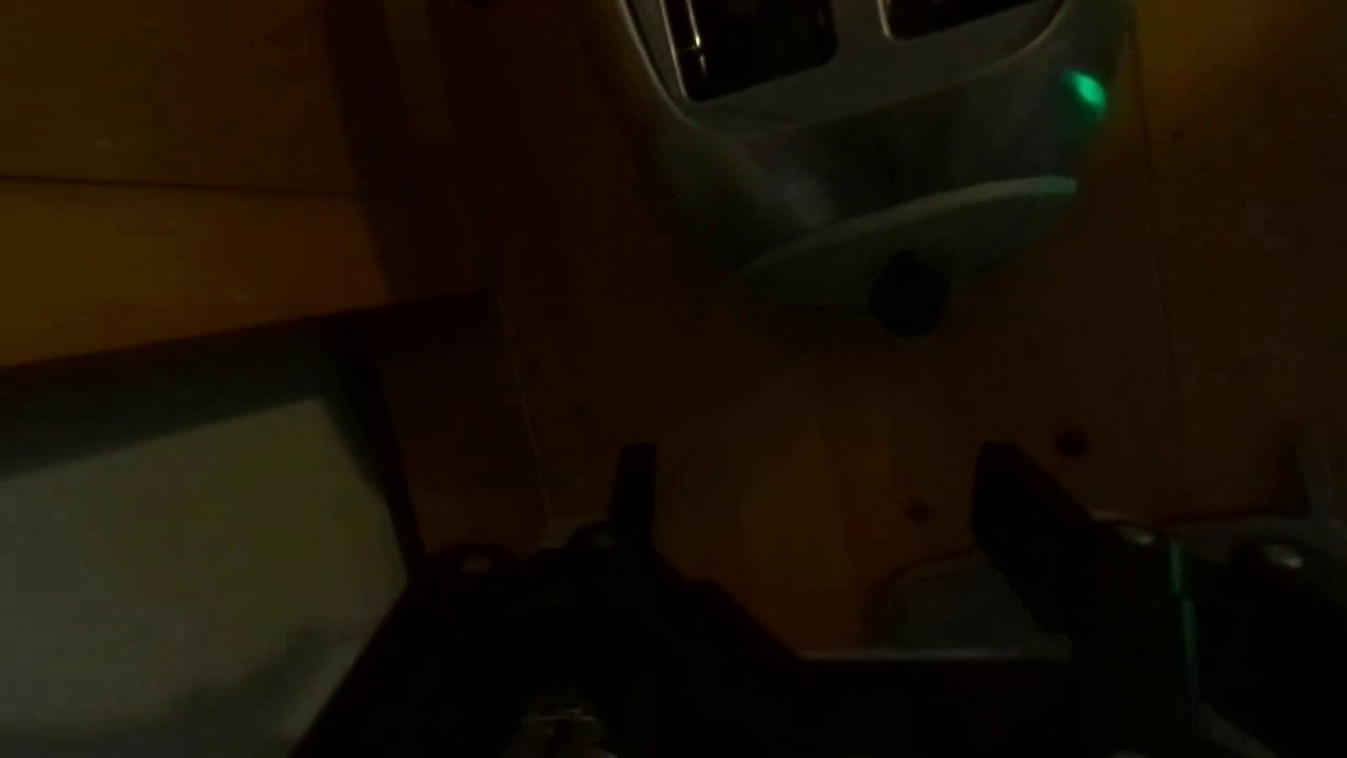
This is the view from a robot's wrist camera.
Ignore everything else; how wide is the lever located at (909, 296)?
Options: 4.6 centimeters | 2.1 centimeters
2.1 centimeters
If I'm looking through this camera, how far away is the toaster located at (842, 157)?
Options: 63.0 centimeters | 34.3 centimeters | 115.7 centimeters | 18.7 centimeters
18.7 centimeters
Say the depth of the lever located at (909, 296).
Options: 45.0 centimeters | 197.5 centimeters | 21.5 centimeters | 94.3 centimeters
21.5 centimeters
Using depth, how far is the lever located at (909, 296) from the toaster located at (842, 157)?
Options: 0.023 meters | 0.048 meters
0.048 meters
